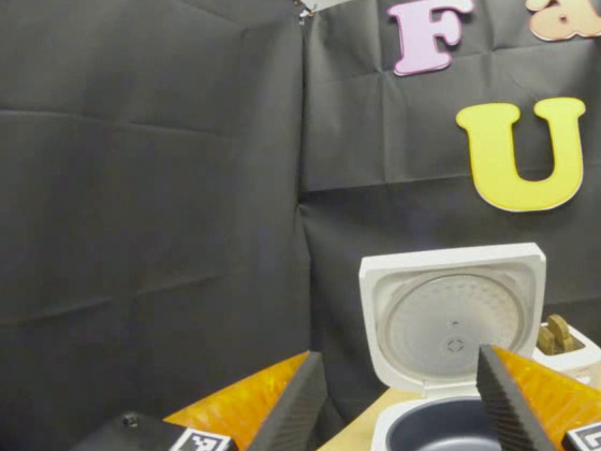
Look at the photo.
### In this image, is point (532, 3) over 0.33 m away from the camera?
Yes

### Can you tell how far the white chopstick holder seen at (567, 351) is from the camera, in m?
Seen from the camera, the white chopstick holder seen at (567, 351) lies at a depth of 0.477 m.

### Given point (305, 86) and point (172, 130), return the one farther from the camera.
Between point (305, 86) and point (172, 130), the more distant from the lens is point (305, 86).

